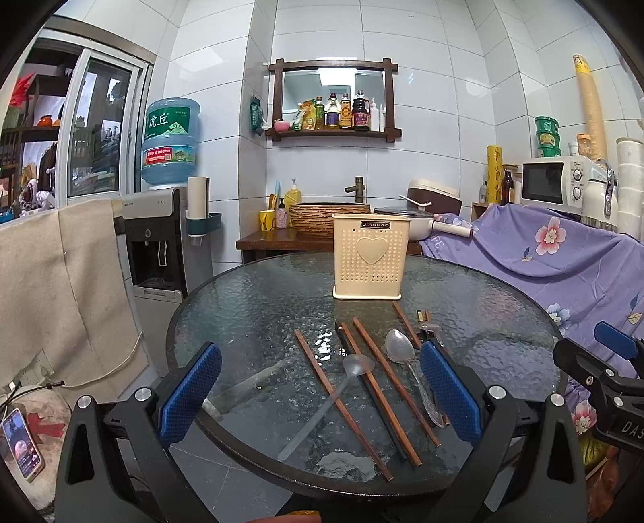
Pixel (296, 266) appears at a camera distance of 0.683 m.
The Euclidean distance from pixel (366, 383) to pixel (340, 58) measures 1.670 m.
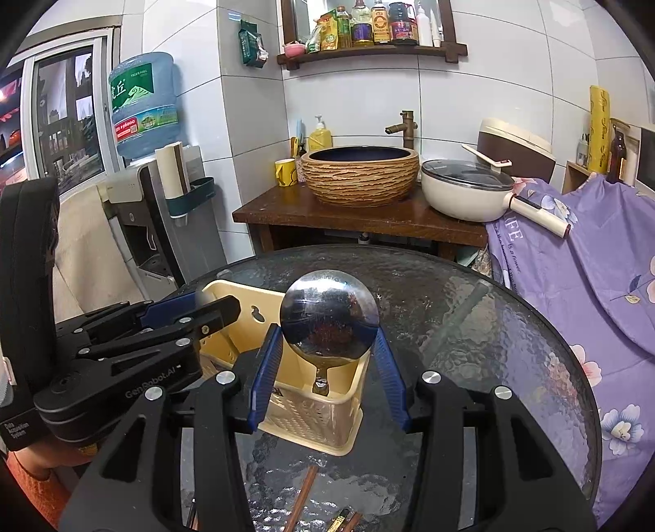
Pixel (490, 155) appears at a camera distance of 0.630 m.
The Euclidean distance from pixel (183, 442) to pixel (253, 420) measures 0.261 m.
